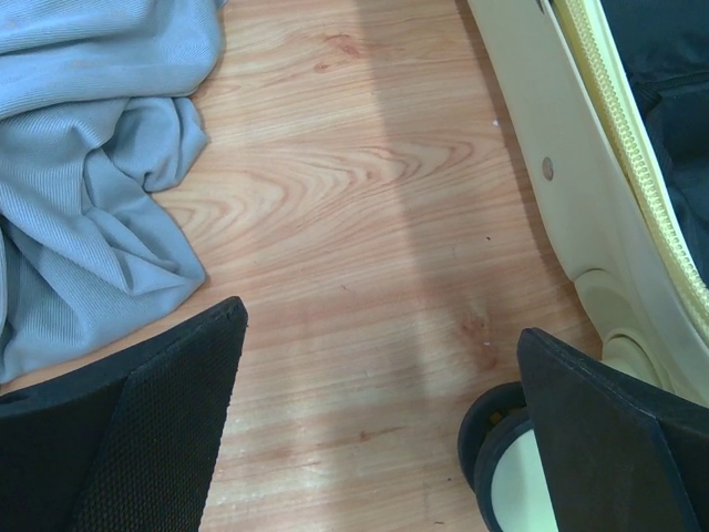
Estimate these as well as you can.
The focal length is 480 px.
1. What's the camera depth reading for the point at (268, 65)? I need it in cm. Return JSON.
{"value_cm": 28}
2. The point at (161, 464) vs the point at (340, 61), which is nearer the lens? Return JSON.
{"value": "point at (161, 464)"}
3. Measure the straight-line distance from the point at (161, 464) to the point at (597, 30). I need it in cm. Return JSON.
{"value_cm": 15}
4. Straight-line distance, the point at (340, 61) to the point at (247, 403)? I need it in cm. Return JSON.
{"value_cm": 19}
5. What's the camera's distance to the point at (247, 403)? I need it in cm. Return JSON.
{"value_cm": 22}
